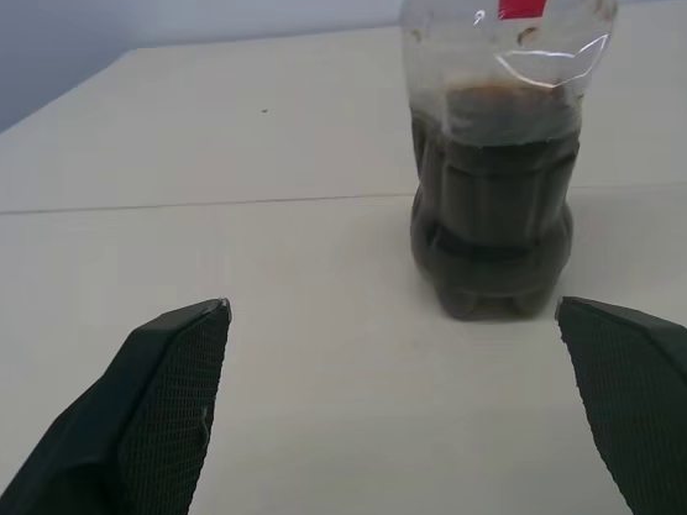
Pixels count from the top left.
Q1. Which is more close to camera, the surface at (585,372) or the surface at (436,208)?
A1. the surface at (585,372)

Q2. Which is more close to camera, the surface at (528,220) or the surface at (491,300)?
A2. the surface at (528,220)

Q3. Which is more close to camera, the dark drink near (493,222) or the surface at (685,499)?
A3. the surface at (685,499)

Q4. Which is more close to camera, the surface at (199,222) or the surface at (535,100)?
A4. the surface at (535,100)

